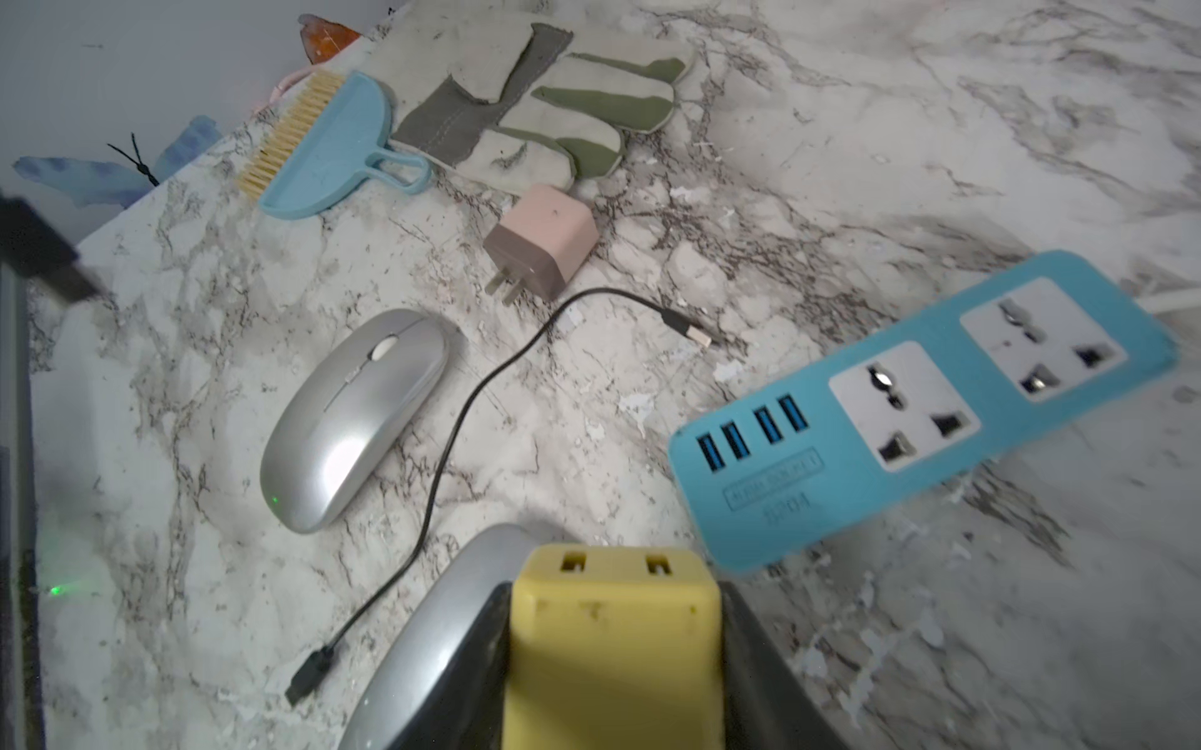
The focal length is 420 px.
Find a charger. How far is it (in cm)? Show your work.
Location: (550, 244)
Edge pixels: (501, 218), (575, 273)
Size in the image = √((575 - 501)² + (273 - 218)²) = 92 px
Physical size ≈ 4.5 cm
Distance = focal length × physical size / size in the image = 420 × 4.5 / 92 = 20.5 cm
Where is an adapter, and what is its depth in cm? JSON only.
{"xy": [613, 650], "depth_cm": 7.5}
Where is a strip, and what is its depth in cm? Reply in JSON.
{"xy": [909, 402], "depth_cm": 13.9}
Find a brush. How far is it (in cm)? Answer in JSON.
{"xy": [325, 144], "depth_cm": 30.1}
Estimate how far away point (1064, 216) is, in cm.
18.2
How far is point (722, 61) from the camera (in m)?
0.261
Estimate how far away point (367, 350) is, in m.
0.207
